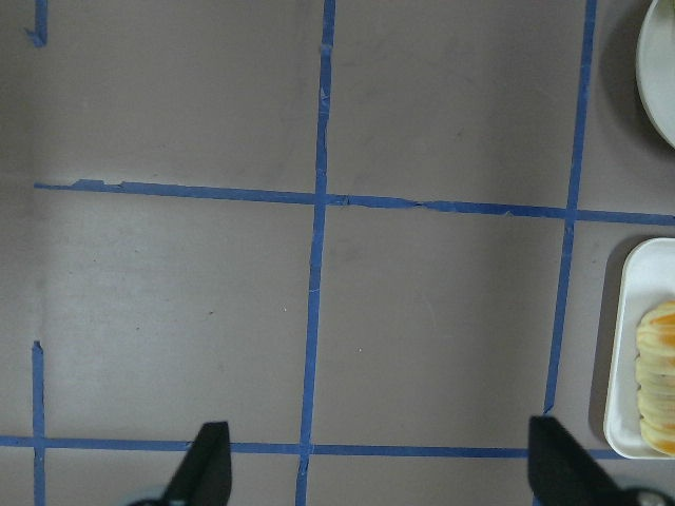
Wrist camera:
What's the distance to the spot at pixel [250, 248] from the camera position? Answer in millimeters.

Maybe 444mm.

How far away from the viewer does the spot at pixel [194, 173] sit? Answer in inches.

17.1in, roughly.

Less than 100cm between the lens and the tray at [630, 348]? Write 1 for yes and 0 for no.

1

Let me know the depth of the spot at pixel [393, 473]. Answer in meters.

Around 0.479m.

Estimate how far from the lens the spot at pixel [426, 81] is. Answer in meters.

Somewhere near 0.440m.

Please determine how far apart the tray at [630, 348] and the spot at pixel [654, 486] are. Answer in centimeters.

They're about 15.6cm apart.

